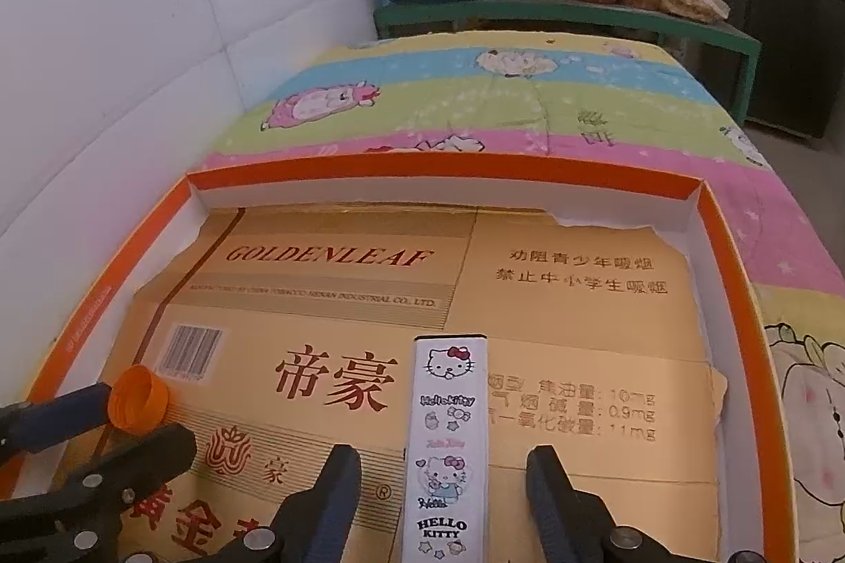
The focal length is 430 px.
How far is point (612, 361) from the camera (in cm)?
14.9
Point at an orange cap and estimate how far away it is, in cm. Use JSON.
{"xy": [135, 406], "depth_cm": 14.7}
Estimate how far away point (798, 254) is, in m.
0.182
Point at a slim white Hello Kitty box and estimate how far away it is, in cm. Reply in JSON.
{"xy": [445, 519], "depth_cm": 11.2}
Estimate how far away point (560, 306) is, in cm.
16.7
